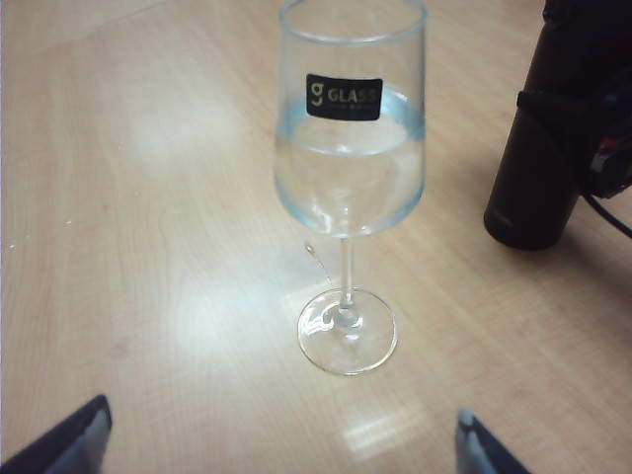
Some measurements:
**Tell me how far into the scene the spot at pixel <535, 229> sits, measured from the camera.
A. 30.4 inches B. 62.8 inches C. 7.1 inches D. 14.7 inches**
D

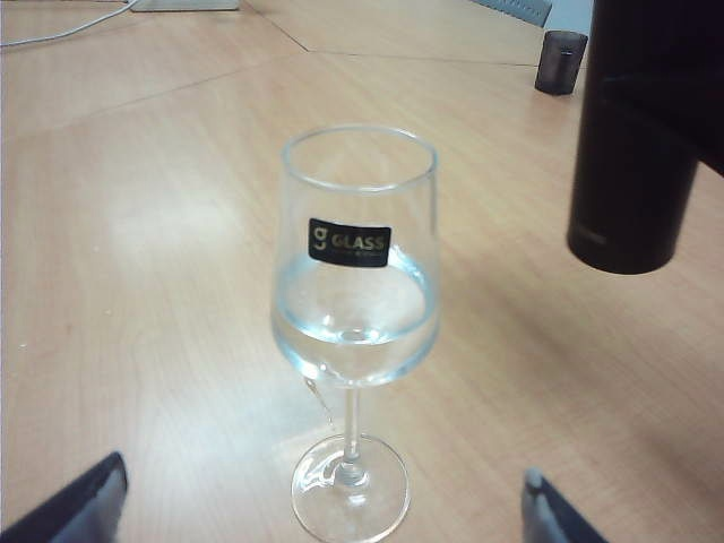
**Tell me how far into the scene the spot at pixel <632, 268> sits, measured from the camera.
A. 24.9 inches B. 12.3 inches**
B

